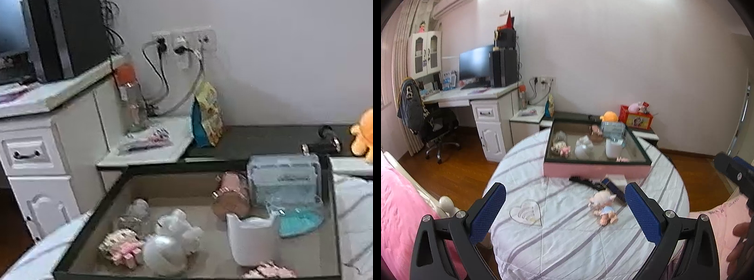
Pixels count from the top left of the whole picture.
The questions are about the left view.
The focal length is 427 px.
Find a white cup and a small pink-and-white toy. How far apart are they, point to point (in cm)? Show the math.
White cup: at (252, 239), depth: about 42.9 cm
Small pink-and-white toy: at (122, 248), depth: about 46.0 cm
Gap across the image: about 14.7 cm
Depth gap = 46.0 - 42.9 = 3.1 cm
Total distance = sqrt(gap across the image^2 + depth gap^2) = sqrt(14.7^2 + 3.1^2) = 15.0 cm
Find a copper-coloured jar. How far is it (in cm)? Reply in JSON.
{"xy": [230, 191], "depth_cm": 51.8}
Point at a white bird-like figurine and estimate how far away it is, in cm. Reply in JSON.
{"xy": [170, 245], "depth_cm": 43.3}
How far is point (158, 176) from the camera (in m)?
0.582
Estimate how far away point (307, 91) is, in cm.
154.9
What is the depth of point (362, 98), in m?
1.520
